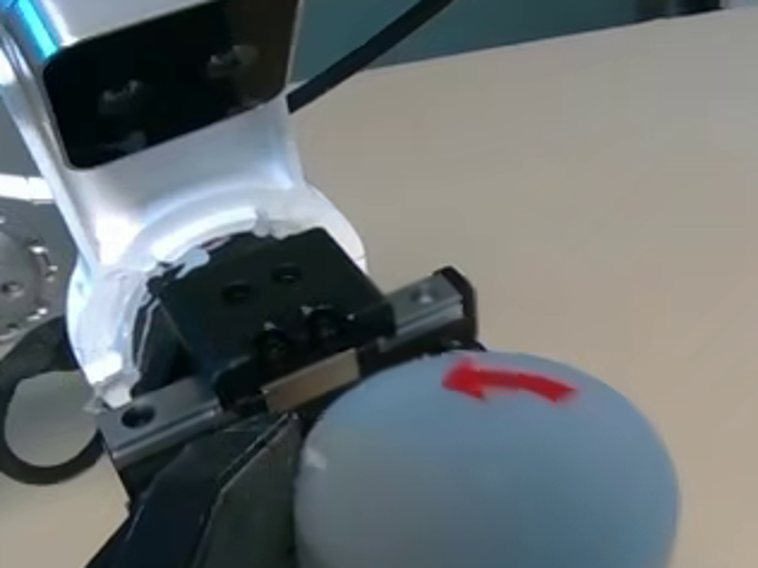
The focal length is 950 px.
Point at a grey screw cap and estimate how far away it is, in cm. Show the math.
Location: (488, 497)
Endpoints: (296, 515), (677, 515)
Size in pixels = 677 - 296 = 381 px
True size ≈ 5.2 cm
Depth = focal length * true size / size in pixels = 950 * 5.2 / 381 = 13.0 cm
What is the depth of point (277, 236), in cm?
19.0
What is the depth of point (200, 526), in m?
0.101
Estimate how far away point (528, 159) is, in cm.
68.6
